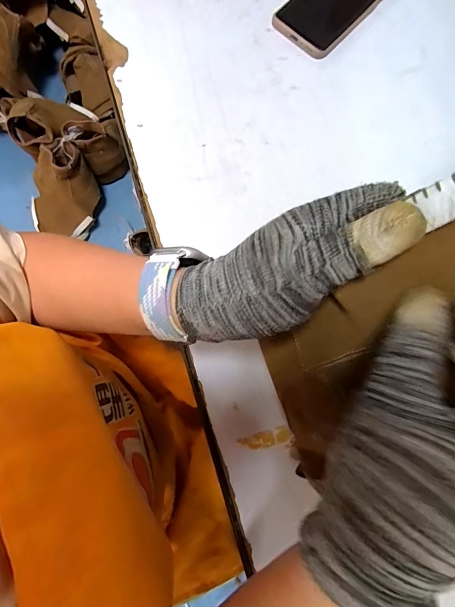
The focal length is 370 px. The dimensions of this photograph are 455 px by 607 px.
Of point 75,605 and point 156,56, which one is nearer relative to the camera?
point 75,605

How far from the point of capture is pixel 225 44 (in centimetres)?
41.4

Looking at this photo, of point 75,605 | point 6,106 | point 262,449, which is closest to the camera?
point 75,605

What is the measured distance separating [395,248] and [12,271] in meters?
0.259

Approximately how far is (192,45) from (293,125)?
155 millimetres

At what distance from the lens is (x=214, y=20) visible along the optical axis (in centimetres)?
42.1

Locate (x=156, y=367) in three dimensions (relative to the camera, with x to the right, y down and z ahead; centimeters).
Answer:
(-10.1, 8.8, 50.4)

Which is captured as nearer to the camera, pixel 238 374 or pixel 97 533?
pixel 97 533

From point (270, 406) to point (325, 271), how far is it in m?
0.204

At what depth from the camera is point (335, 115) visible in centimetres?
41.9

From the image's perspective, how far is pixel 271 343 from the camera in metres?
0.285

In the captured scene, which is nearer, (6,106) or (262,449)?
(262,449)

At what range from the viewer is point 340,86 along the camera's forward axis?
0.428 metres

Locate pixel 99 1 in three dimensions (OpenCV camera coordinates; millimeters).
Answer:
(-153, -361, 403)

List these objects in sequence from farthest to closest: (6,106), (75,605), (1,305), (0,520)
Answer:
1. (6,106)
2. (1,305)
3. (75,605)
4. (0,520)

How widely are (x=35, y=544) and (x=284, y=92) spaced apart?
459 mm

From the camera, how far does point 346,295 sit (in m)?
0.214

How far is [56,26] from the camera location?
112.8cm

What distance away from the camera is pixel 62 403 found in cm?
23.4

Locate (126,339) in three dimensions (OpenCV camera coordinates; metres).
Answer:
(-0.139, 0.049, 0.486)

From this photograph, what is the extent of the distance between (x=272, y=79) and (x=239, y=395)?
0.354 meters

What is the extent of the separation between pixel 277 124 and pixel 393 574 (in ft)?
1.286

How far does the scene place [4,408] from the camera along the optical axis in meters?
0.191
